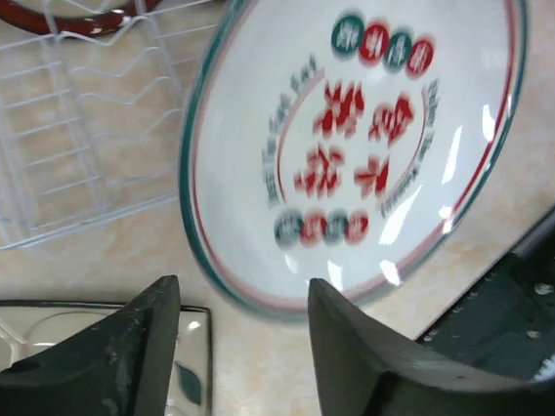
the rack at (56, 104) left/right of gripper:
left
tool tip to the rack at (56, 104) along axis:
29.1 centimeters
